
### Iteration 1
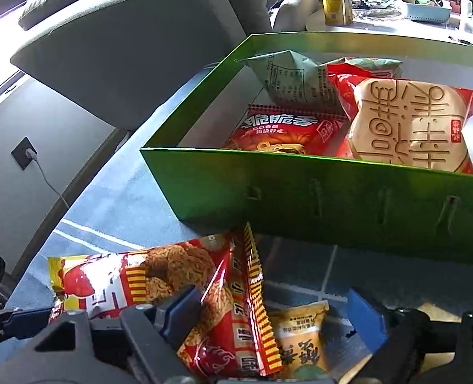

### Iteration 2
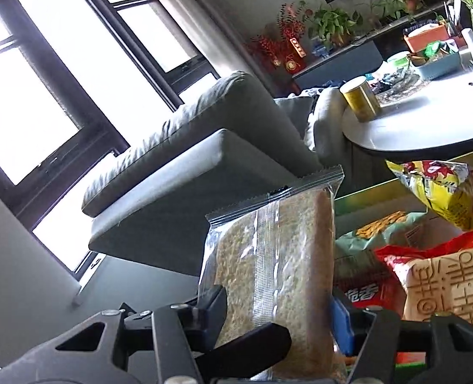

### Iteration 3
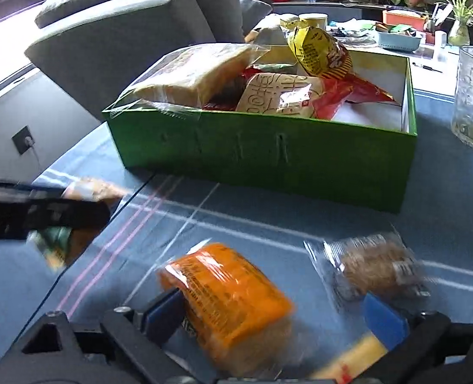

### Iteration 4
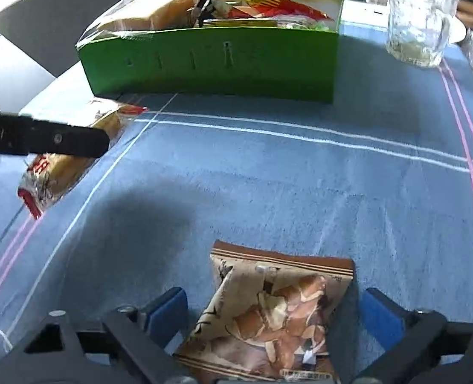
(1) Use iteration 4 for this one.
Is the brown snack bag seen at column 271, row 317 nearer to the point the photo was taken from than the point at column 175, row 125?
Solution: yes
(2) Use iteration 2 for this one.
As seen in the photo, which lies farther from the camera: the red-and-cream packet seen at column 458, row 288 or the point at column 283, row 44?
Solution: the point at column 283, row 44
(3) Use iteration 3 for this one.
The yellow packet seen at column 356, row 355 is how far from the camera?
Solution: 12.1 cm
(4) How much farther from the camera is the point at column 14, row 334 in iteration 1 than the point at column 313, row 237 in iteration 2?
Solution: 2.1 cm
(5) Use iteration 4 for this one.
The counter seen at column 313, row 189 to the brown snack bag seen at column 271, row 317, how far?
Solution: 9.7 cm
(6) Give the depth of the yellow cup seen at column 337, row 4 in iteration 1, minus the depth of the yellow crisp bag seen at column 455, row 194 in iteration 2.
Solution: 55.0 cm
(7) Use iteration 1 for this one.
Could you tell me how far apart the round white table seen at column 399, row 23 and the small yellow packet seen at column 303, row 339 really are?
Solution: 90.9 cm
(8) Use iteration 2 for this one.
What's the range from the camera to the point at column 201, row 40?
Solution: 209.0 cm
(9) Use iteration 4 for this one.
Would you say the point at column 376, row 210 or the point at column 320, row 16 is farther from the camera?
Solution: the point at column 320, row 16
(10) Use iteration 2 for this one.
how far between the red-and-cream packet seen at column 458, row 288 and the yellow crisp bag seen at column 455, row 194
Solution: 6.4 cm
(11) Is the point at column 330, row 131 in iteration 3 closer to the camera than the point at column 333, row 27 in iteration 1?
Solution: yes
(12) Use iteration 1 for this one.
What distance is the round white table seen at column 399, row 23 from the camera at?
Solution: 72.1 cm
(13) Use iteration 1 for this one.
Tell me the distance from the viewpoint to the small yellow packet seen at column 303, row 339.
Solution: 13.5 cm
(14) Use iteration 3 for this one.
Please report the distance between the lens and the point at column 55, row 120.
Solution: 113.6 cm
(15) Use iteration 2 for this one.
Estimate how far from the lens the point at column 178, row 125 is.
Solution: 60.9 cm
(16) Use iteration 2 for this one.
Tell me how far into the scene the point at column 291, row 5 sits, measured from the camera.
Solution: 198.9 cm
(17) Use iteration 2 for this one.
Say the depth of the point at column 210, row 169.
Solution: 50.6 cm
